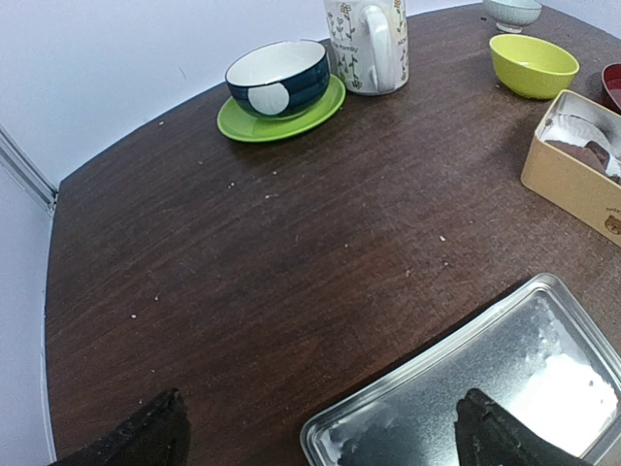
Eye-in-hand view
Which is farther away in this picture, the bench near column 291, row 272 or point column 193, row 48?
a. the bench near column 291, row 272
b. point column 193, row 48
b
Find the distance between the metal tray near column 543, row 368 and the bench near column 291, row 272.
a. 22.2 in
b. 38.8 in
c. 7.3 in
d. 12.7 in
c
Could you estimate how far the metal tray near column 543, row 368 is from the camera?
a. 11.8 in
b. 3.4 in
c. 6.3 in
c
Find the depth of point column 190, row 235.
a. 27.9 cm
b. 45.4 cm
a
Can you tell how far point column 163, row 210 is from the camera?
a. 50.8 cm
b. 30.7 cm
b
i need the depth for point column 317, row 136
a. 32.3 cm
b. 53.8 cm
a
